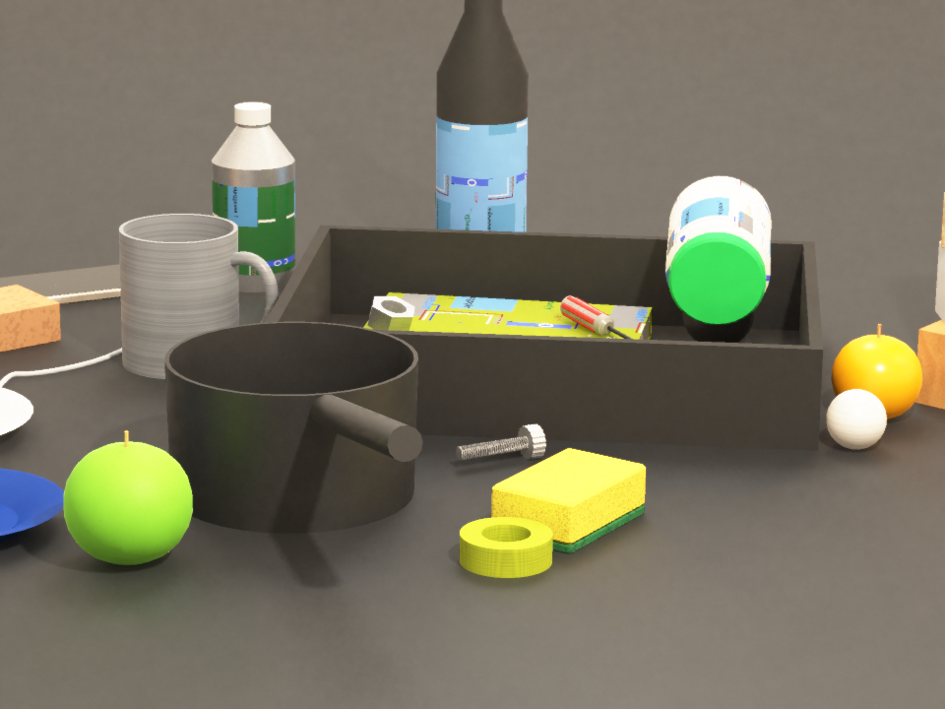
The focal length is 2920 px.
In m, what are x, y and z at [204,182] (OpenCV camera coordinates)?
(-0.260, -0.166, 2.829)

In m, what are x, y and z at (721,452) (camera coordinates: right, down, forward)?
(0.176, 0.070, 2.073)

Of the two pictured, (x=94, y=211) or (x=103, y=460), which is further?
(x=94, y=211)

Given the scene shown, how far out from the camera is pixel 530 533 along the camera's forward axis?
6.111ft

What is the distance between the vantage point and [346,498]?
6.267 feet

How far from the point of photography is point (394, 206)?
9.012 feet

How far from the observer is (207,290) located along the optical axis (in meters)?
2.210

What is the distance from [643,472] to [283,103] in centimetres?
132.8

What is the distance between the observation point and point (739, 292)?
2196mm

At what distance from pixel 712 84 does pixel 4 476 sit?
1512 millimetres

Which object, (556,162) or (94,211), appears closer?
(94,211)

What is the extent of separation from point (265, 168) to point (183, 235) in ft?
0.556

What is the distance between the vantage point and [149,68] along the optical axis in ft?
11.007

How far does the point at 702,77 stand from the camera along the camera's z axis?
3.340 metres

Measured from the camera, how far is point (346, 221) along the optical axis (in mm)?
2692

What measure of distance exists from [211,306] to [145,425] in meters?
0.139

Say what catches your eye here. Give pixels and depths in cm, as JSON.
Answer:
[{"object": "bolt", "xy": [523, 443], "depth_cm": 204.6}]

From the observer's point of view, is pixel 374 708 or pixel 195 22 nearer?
pixel 374 708
